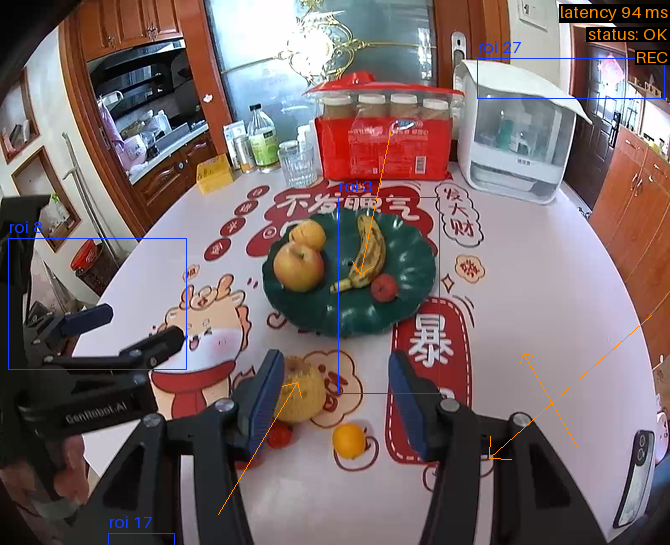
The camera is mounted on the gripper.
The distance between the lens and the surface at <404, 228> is 378 mm.
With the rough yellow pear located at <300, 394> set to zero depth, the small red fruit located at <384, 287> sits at 95 mm.
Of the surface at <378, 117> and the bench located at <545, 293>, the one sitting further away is the surface at <378, 117>.
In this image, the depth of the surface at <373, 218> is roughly 402 mm.
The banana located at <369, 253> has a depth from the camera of 329 mm.
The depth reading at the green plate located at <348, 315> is 311 mm.
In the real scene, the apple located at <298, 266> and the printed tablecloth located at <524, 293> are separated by 325 mm, point to point.
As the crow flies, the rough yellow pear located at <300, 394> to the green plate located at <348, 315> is 127 mm.
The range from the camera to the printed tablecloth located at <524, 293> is 304 mm.
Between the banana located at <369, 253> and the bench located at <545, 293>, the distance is 286 mm.
